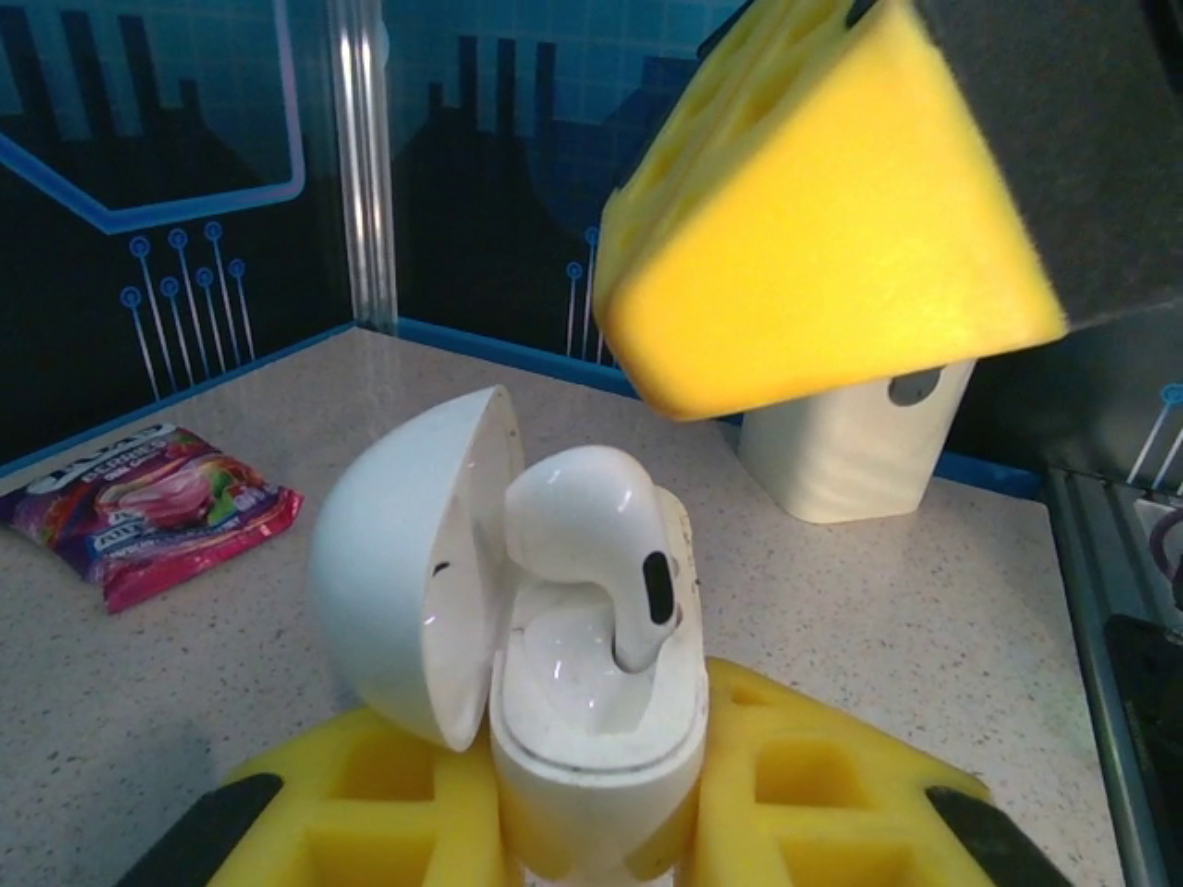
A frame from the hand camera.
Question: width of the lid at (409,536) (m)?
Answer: 0.018 metres

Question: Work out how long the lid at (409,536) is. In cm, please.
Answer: 3.0 centimetres

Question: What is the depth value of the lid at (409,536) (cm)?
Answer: 5.9 centimetres

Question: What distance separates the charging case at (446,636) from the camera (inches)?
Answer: 2.3 inches

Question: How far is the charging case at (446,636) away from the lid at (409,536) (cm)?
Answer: 0.9 centimetres

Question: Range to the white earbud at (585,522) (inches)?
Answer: 2.7 inches

